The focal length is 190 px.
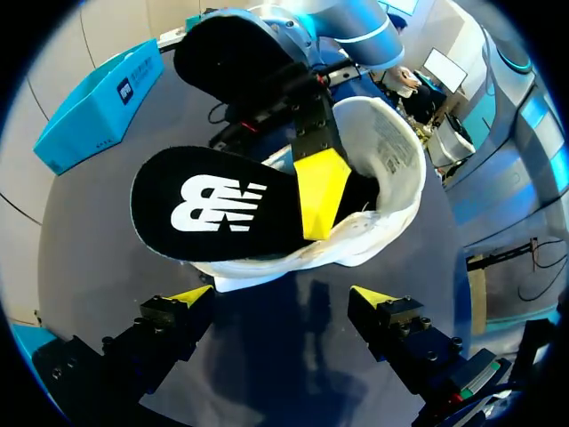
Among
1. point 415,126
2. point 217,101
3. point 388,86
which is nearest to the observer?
point 217,101

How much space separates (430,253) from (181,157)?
325 mm

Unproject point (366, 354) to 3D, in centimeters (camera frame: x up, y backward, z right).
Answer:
(-16.7, -16.9, 10.3)

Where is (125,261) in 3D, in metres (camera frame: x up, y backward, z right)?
(-0.058, -0.181, -0.210)

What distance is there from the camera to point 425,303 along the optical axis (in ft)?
0.640

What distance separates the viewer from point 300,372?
0.159 meters

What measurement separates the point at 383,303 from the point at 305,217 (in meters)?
0.054

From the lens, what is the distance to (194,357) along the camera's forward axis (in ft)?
0.501

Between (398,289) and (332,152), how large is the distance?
216 mm

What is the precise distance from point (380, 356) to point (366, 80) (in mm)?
620

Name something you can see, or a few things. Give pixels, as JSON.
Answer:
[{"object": "insole", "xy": [214, 209]}]

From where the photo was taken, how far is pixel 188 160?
0.203 feet

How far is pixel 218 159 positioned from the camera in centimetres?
7.1

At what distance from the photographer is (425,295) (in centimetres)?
20.0

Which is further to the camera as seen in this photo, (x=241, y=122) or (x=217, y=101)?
(x=217, y=101)

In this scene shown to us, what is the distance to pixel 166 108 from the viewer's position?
29.2 centimetres

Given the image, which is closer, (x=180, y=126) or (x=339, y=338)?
(x=339, y=338)

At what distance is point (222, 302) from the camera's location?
0.598 feet
